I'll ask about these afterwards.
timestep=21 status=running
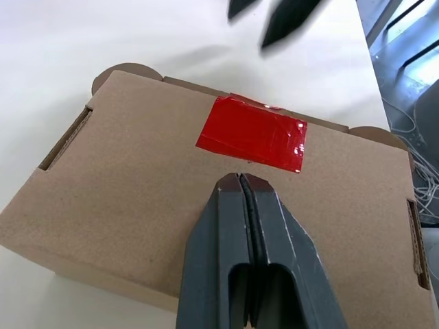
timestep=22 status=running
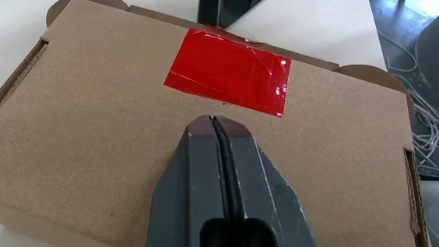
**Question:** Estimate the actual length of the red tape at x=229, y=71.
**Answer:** 44 mm

